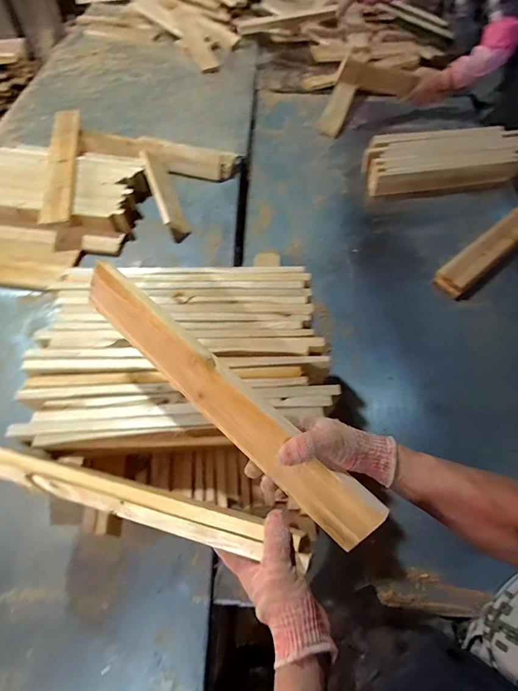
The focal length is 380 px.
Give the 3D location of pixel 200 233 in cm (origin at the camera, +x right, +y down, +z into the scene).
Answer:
(-17.6, -33.7, 113.2)

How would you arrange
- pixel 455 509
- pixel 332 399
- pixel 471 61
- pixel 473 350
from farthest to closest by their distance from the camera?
pixel 471 61 > pixel 473 350 > pixel 332 399 > pixel 455 509

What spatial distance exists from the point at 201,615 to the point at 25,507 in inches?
15.37

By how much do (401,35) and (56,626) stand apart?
248.8cm

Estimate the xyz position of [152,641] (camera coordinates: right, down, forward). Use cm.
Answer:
(-18.1, 50.3, 63.8)

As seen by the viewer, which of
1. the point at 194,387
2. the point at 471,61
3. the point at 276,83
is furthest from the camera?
the point at 276,83

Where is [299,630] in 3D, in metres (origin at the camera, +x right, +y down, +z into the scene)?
(0.040, 0.284, 0.374)

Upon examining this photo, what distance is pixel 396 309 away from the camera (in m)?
1.034

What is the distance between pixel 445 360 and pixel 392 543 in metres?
0.482

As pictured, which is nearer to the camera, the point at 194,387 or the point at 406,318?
the point at 194,387

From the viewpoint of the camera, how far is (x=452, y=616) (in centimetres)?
64.0

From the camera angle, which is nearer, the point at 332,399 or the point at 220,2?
the point at 332,399

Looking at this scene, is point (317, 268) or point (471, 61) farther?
point (471, 61)

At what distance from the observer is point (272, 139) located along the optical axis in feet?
4.553

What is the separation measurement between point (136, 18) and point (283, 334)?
7.182 ft

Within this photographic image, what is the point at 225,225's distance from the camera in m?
1.146

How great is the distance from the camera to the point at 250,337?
67.5 centimetres

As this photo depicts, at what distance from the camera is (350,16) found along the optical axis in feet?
5.290

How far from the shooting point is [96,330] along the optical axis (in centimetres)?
68.7

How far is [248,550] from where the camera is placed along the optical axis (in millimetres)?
433

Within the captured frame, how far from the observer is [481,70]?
54.80 inches

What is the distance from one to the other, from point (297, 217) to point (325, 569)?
94.5cm

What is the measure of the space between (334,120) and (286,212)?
23.47 inches
